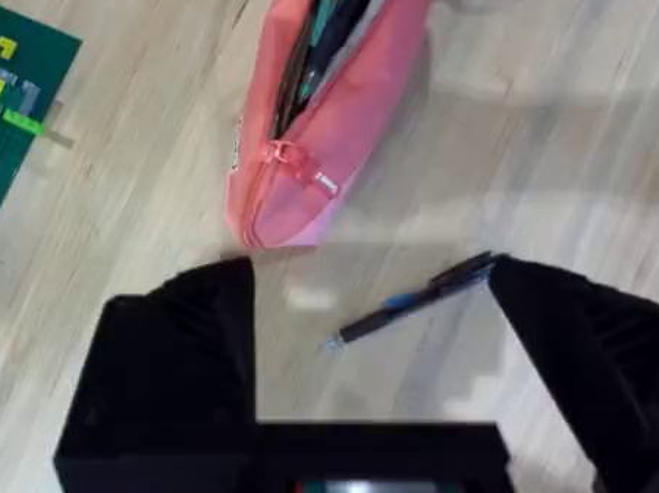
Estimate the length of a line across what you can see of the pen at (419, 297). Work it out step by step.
Physical size ≈ 13.6 cm
Endpoints: (324, 345), (498, 258)
Size in the image = √((498 − 324)² + (345 − 258)²) = 195 px
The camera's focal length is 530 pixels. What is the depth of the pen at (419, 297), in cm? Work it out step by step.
Depth = focal length × physical size ÷ size in the image = 530 × 13.6 ÷ 195 = 37.0 cm
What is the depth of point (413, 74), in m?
0.40
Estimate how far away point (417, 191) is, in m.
0.39
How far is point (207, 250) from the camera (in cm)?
40.7
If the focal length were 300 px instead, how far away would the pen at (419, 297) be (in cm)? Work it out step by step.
Depth = focal length × physical size ÷ size in the image = 300 × 13.6 ÷ 195 = 20.9 cm
